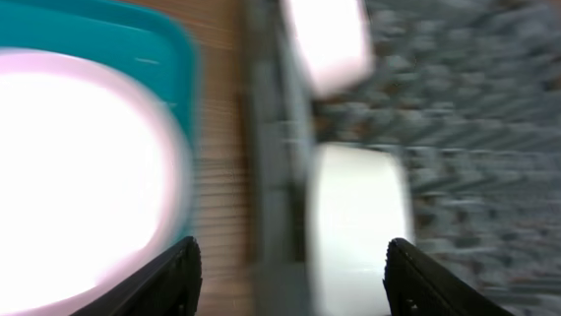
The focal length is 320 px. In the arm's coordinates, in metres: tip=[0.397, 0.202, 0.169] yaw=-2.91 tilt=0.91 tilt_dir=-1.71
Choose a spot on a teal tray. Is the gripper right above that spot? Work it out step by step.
Teal tray: pixel (40, 16)
Spot straight below the gripper: (195, 264)
Offset right in the picture ~ -0.146 m
Offset up in the picture ~ 0.186 m
Picture right, in the arm's axes = (cos(yaw), sin(yaw)) = (cos(-2.91), sin(-2.91)) = (-0.973, -0.230)
Picture up, in the arm's axes = (-sin(yaw), cos(yaw)) = (0.230, -0.973)
Move = offset right * picture right + offset up * picture up = -0.146 * (-0.973, -0.230) + 0.186 * (0.230, -0.973) = (0.185, -0.147) m
New position = tip + move = (0.397, 0.202) + (0.185, -0.147) = (0.582, 0.055) m
Length of the move = sqrt(0.185**2 + (-0.147)**2) = 0.236 m
Lined up (within 0.02 m)? 0.236 >= 0.02, so no
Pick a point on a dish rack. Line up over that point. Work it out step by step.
Dish rack: pixel (479, 102)
Spot straight below the gripper: (195, 264)
Offset right in the picture ~ 0.336 m
Offset up in the picture ~ 0.203 m
Picture right, in the arm's axes = (cos(yaw), sin(yaw)) = (cos(-2.91), sin(-2.91)) = (-0.973, -0.230)
Picture up, in the arm's axes = (-sin(yaw), cos(yaw)) = (0.230, -0.973)
Move = offset right * picture right + offset up * picture up = 0.336 * (-0.973, -0.230) + 0.203 * (0.230, -0.973) = (-0.280, -0.275) m
New position = tip + move = (0.397, 0.202) + (-0.280, -0.275) = (0.117, -0.073) m
Length of the move = sqrt((-0.280)**2 + (-0.275)**2) = 0.392 m
Lined up before the move (within 0.02 m)? 0.392 >= 0.02, so no
